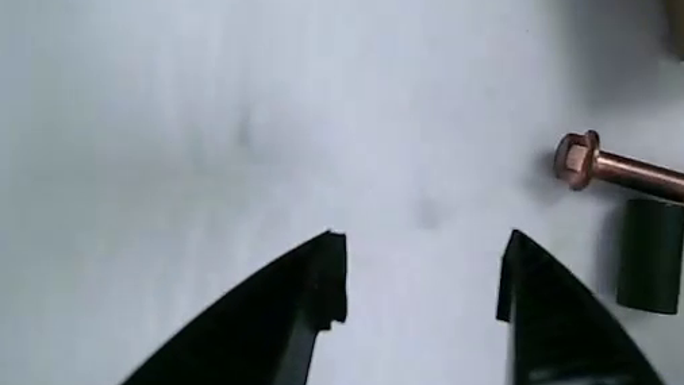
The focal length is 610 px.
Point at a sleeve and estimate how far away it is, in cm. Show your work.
Pixel: (654, 253)
Opposite edges: (645, 311), (656, 200)
Size in the image = √((656 − 645)² + (311 − 200)²) = 112 px
Actual size ≈ 3.4 cm
Depth = focal length × actual size ÷ size in the image = 610 × 3.4 ÷ 112 = 18.5 cm
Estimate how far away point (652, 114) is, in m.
0.209
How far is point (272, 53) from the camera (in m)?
0.221
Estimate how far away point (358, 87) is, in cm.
21.7
